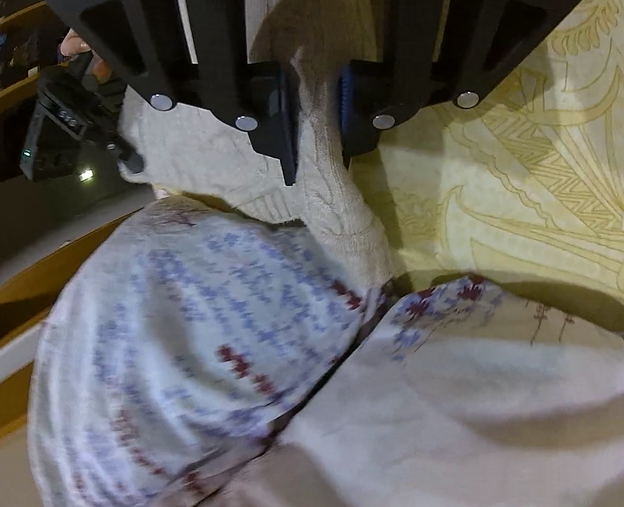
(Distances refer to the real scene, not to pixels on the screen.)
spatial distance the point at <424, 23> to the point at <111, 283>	0.26 meters.
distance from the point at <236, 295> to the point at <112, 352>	0.10 meters.
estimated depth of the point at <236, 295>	0.15 meters.
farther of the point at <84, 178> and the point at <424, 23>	The point at <84, 178>.
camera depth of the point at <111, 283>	0.19 meters.
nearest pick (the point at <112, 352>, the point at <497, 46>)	The point at <497, 46>.
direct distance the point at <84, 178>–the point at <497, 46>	3.83 meters.
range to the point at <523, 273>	0.11 meters.
